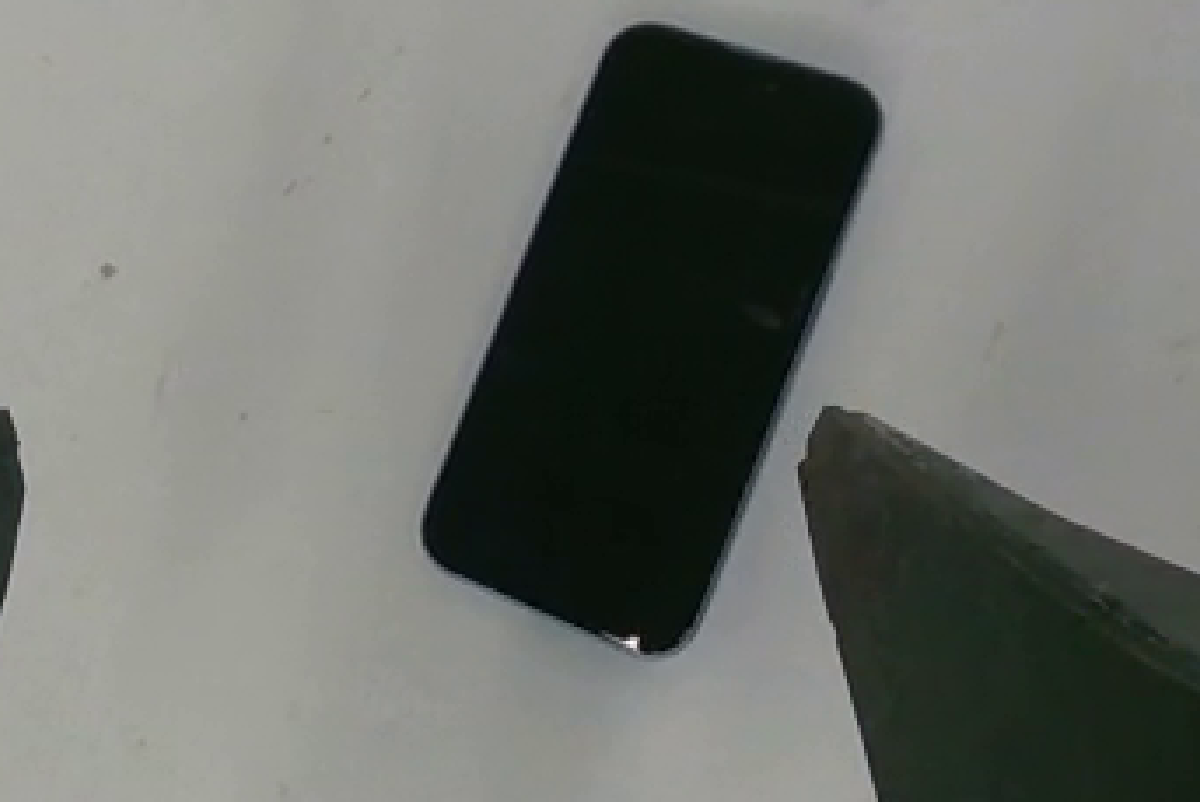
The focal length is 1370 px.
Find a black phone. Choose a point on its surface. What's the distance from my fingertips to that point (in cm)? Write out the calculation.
Where the fingertips would meet: at (406, 442), depth ≈ 14.9 cm
Black phone: at (655, 341), depth ≈ 33.0 cm
Forward = object depth − fingertip depth = 33.0 − 14.9 = 18.1 cm
Right of the fingertips ≈ 5.8 cm
Down from the fingertips ≈ -0.4 cm
Distance = √(forward² + right² + down²) = √(18.1² + 5.8² + (-0.4)²) = 19.0 cm
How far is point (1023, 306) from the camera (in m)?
0.317
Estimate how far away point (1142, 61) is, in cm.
32.1
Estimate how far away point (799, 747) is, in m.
0.310
